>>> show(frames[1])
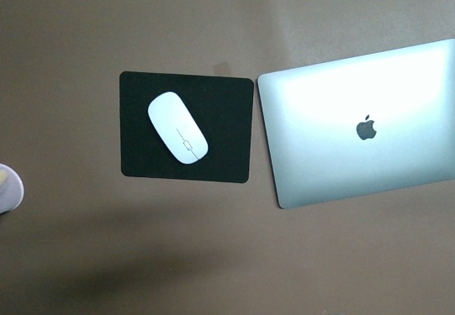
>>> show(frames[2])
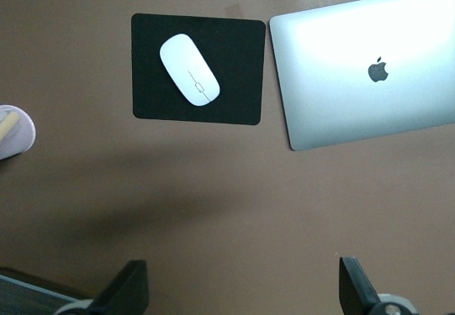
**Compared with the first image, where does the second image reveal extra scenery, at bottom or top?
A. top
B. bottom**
B

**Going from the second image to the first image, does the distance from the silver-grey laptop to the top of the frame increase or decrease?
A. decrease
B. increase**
B

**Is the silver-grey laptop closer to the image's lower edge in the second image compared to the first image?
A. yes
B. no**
B

